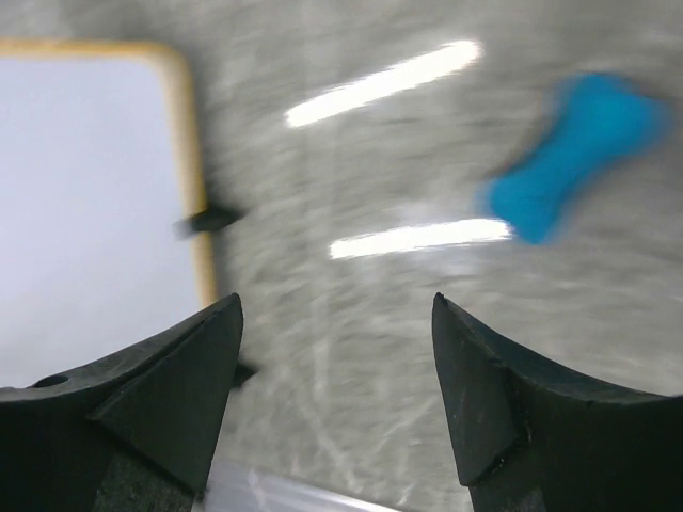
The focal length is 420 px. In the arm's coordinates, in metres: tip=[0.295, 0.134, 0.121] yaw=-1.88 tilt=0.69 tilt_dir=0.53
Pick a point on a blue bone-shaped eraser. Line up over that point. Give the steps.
Blue bone-shaped eraser: at (605, 122)
Where the gripper would land: (441, 219)
Error right in the picture: about 0.067 m
Error up in the picture: about 0.058 m
Picture right, in the arm's axes = (cos(yaw), sin(yaw)) = (cos(-1.88), sin(-1.88)) = (-0.304, -0.953)
Picture up, in the arm's axes = (-sin(yaw), cos(yaw)) = (0.953, -0.304)
Move = error right * picture right + error up * picture up = 0.067 * (-0.304, -0.953) + 0.058 * (0.953, -0.304) = (0.035, -0.081) m
Target = tip + move = (0.295, 0.134) + (0.035, -0.081) = (0.330, 0.053) m
Length of the move = sqrt(0.035^2 + (-0.081)^2) = 0.088 m
Lined up to begin with (within 0.02 m)? 0.088 >= 0.02, so no
